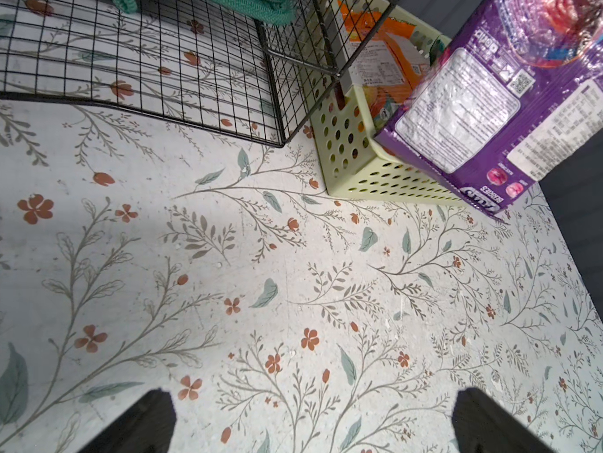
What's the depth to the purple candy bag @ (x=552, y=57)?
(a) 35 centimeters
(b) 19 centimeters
(b) 19 centimeters
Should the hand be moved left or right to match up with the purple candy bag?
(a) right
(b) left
(a) right
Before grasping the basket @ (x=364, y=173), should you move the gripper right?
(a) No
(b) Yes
(b) Yes
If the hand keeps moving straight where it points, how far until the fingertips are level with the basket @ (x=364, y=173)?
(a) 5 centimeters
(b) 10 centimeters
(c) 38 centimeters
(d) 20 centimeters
(d) 20 centimeters
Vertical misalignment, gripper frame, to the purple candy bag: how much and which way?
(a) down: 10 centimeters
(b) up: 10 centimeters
(b) up: 10 centimeters
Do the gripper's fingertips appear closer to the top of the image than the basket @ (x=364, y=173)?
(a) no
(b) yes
(a) no
